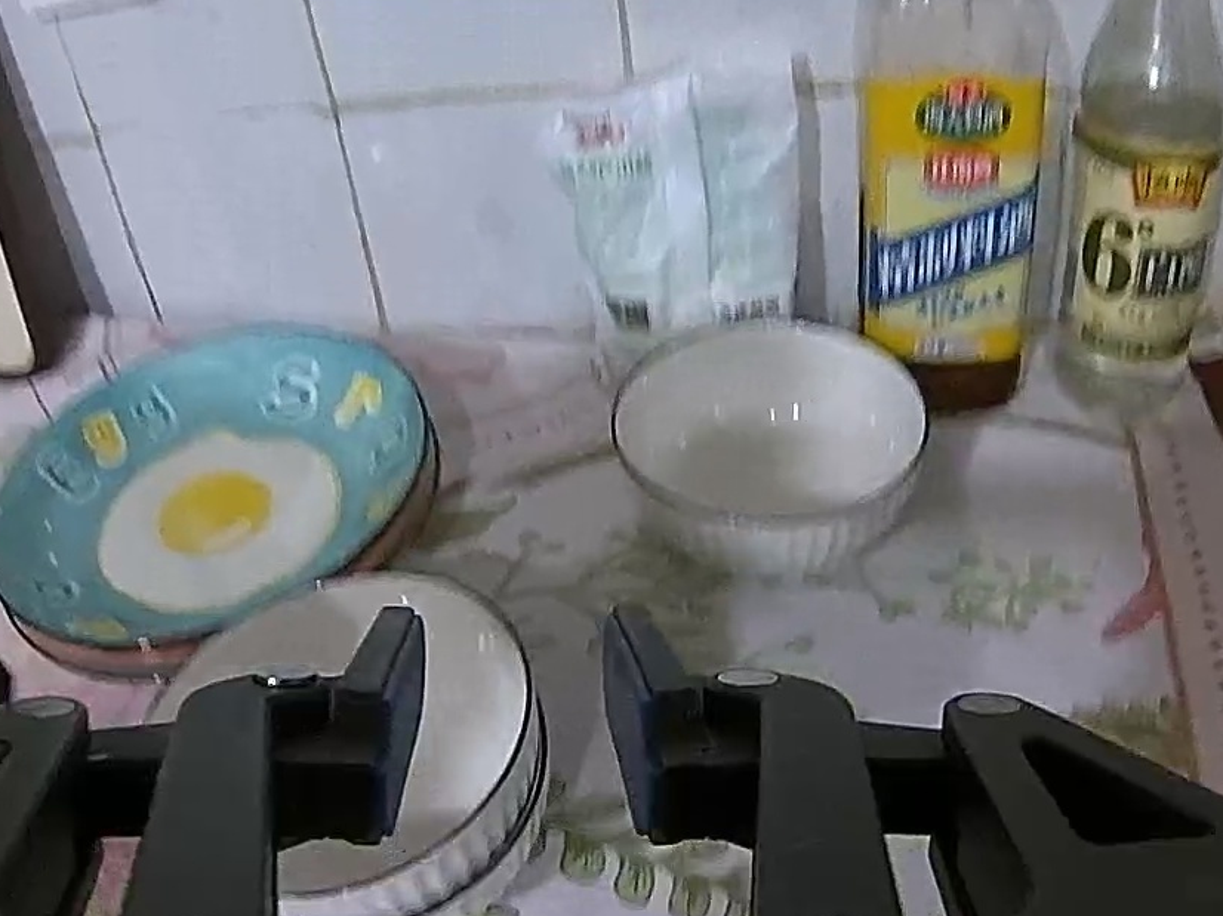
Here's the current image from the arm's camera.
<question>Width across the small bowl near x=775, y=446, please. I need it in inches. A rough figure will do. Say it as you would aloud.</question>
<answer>Five inches</answer>
